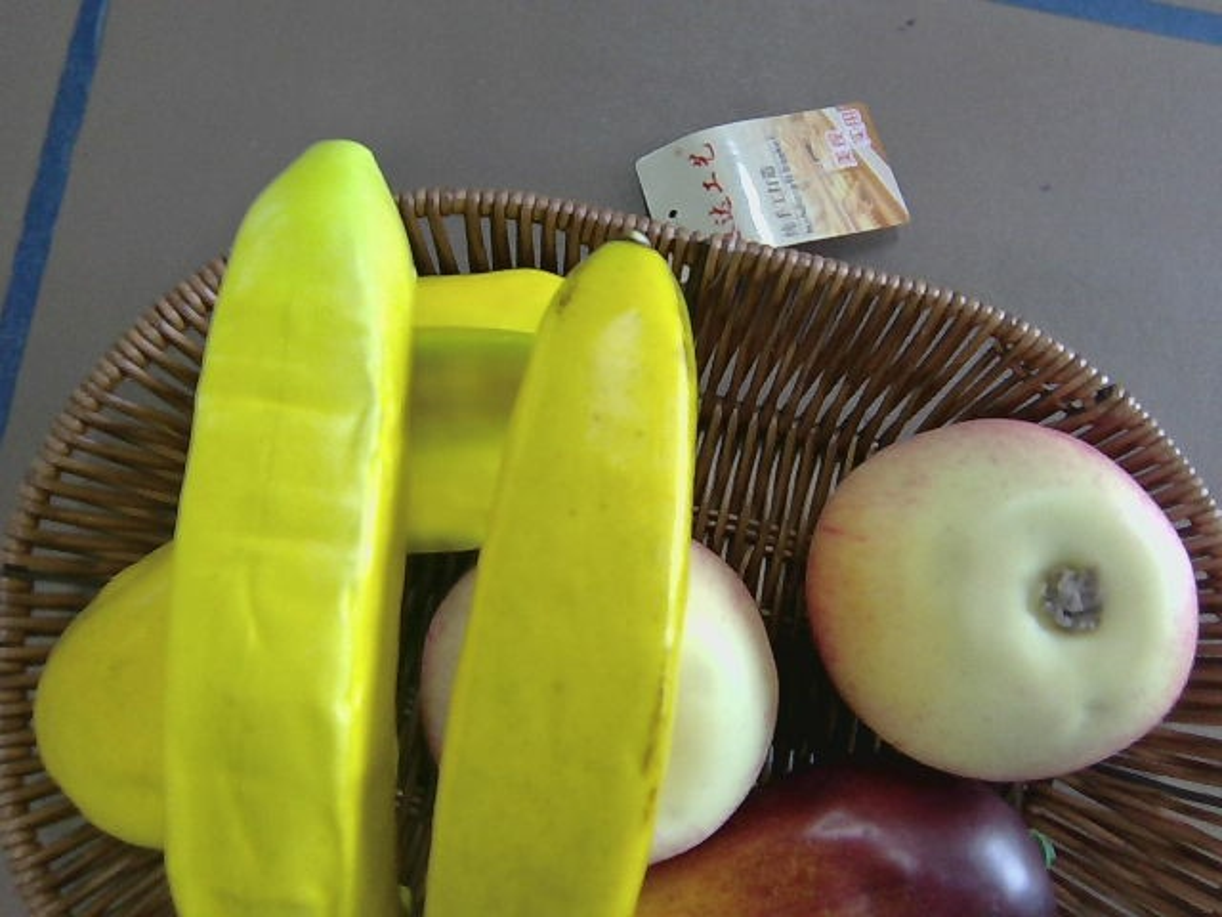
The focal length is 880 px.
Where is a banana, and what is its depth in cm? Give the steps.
Location: (562, 707)
Edge pixels: (479, 570), (684, 604)
Span in the image = sqrt((684 - 479)^2 + (604 - 570)^2) = 208 px
True span ≈ 3.5 cm
Distance = focal length * true span / span in the image = 880 * 3.5 / 208 = 14.8 cm
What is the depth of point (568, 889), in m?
0.142
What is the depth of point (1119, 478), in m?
0.182
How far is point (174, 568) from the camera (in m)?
0.145
